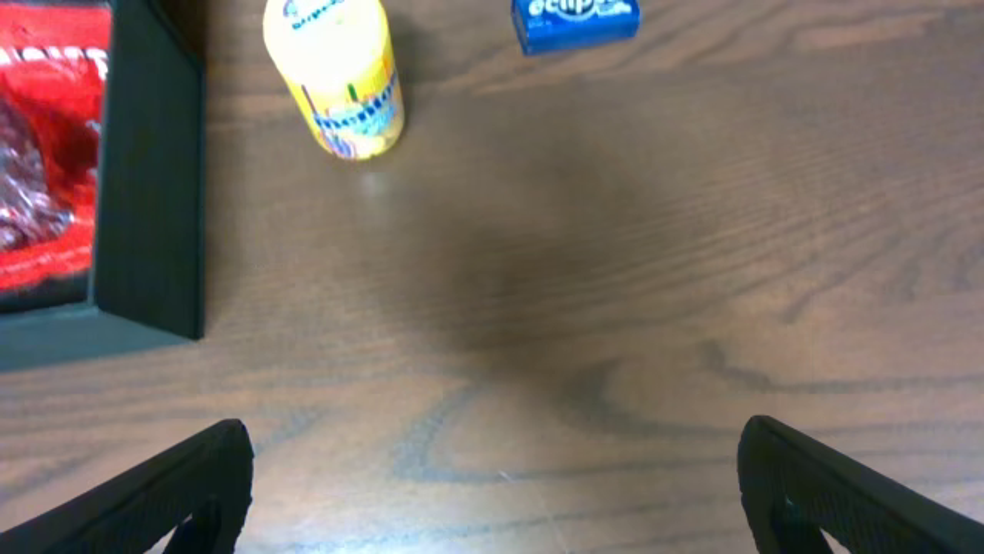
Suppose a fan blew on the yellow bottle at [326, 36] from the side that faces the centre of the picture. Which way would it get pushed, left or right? Left
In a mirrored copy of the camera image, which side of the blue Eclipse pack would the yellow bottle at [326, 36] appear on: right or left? Right
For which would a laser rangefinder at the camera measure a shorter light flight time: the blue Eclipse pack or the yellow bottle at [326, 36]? The yellow bottle
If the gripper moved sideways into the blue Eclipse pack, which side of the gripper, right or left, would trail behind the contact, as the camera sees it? Left
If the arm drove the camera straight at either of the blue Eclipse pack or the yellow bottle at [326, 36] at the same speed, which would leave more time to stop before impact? The blue Eclipse pack
